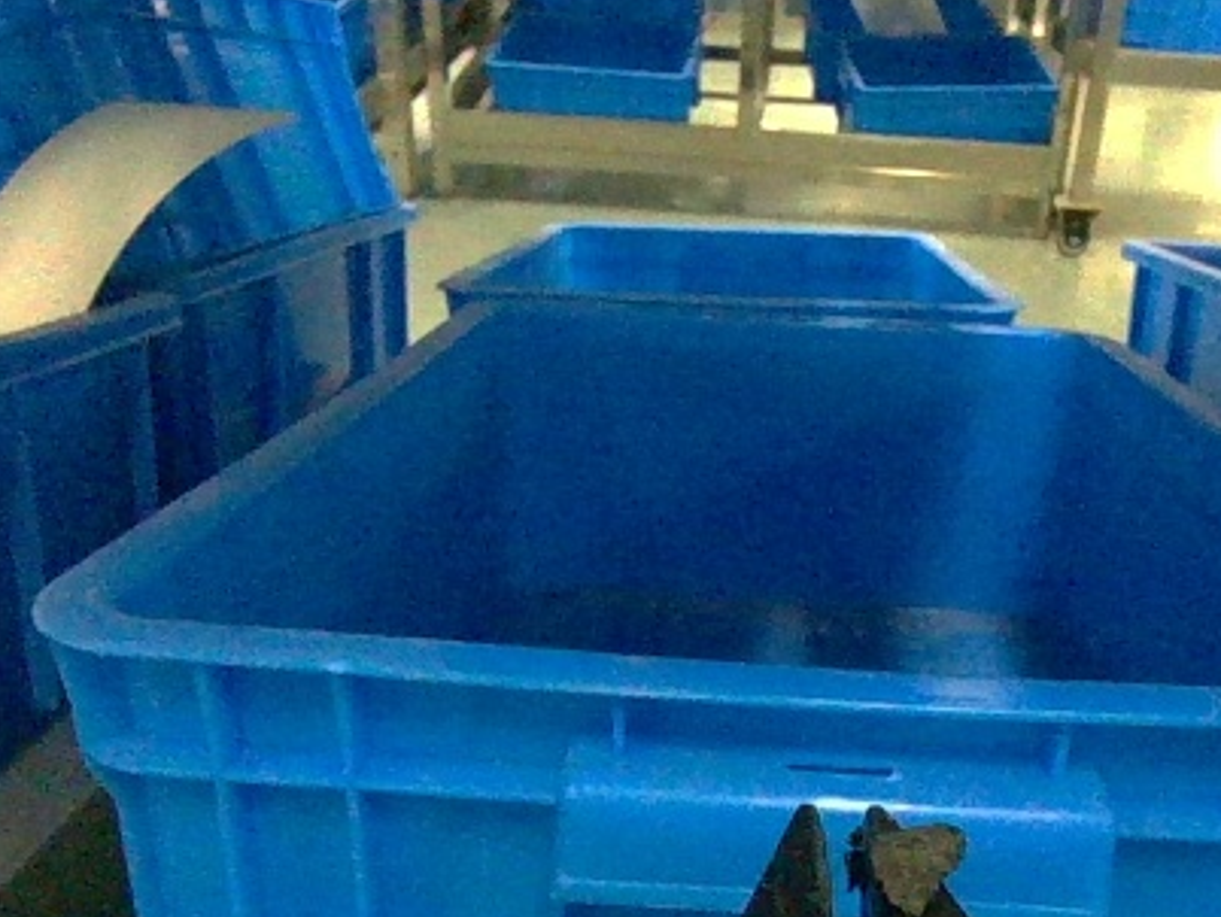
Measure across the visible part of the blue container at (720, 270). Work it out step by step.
Physical size ≈ 32.3 cm
Endpoints: (475, 265), (982, 277)
Size in pixels = √((982 - 475)² + (277 - 265)²) = 507 px
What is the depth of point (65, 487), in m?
0.51
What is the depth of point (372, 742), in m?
0.23
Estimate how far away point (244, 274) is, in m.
0.68
